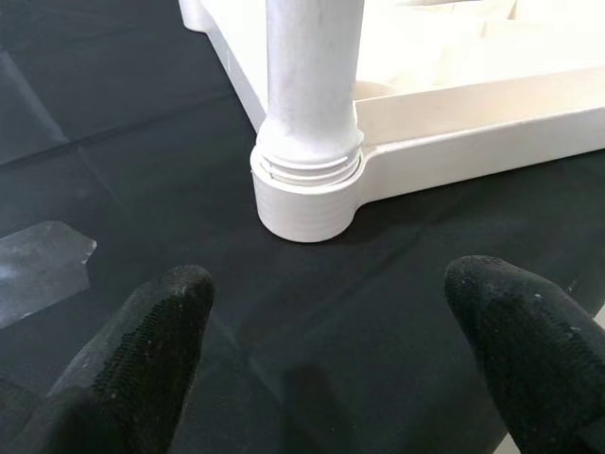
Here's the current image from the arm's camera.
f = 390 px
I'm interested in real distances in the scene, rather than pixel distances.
The distance from the spot at (541, 121) to the spot at (199, 83) is 10.1 inches.
The range from the camera to the spot at (543, 224) is 8.7 inches.
Looking through the camera, the spot at (109, 237) is about 8.0 inches away.
The segment joining the spot at (109, 237) and the spot at (543, 224) has a length of 9.6 inches.
Out of the spot at (491, 367) and the spot at (319, 322), closest to the camera is the spot at (491, 367).
A straight line from the spot at (144, 175) to the spot at (491, 367) would be 8.7 inches long.
Ranking the spot at (199, 83) and the spot at (541, 121) by depth, the farther comes out as the spot at (199, 83).
